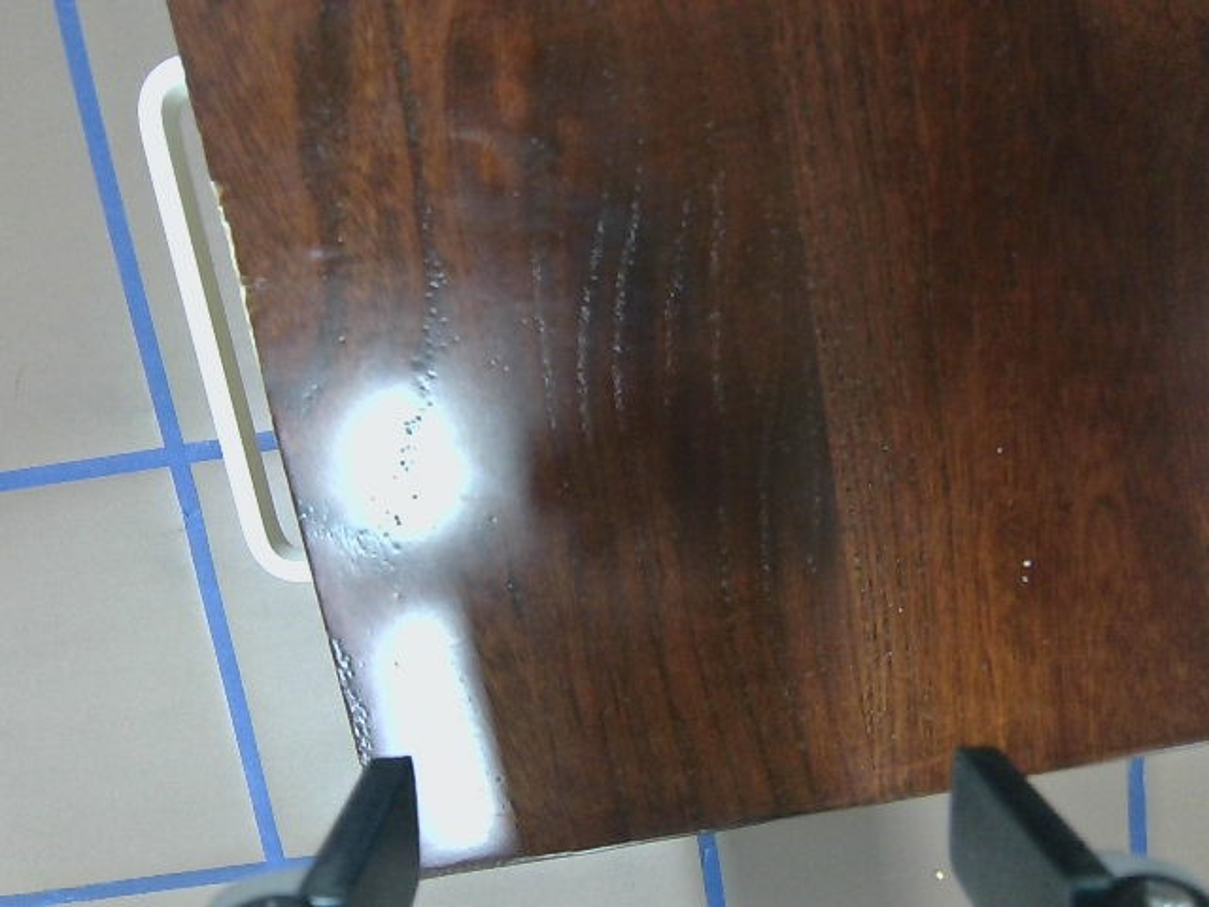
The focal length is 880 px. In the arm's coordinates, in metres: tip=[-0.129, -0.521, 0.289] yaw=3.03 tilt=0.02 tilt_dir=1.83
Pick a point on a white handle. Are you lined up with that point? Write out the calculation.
White handle: pixel (165, 95)
Going straight down, the gripper lands at: (653, 618)
Gap right in the image ≈ -0.142 m
Gap up in the image ≈ 0.155 m
Image right, in the arm's axes = (cos(yaw), sin(yaw)) = (cos(3.03), sin(3.03)) = (-0.994, 0.111)
Image up, in the arm's axes = (-sin(yaw), cos(yaw)) = (-0.111, -0.994)
Move = gap right · image right + gap up · image up = -0.142 · (-0.994, 0.111) + 0.155 · (-0.111, -0.994) = (0.124, -0.170) m
Target = tip + move = (-0.129, -0.521) + (0.124, -0.170) = (-0.005, -0.691) m
Length of the move = √(0.124² + (-0.170)²) = 0.210 m
Lined up (within 0.02 m)? 0.210 ≥ 0.02, so no
